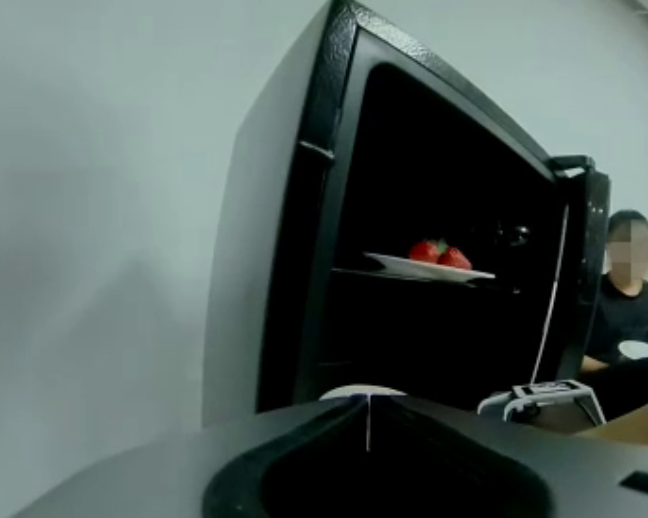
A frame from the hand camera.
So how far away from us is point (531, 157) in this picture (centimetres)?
25.8
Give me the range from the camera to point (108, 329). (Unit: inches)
20.3
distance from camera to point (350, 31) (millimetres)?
149
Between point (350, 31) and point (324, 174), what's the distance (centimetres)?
9.6
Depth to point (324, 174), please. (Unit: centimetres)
15.6
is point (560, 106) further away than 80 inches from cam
nope
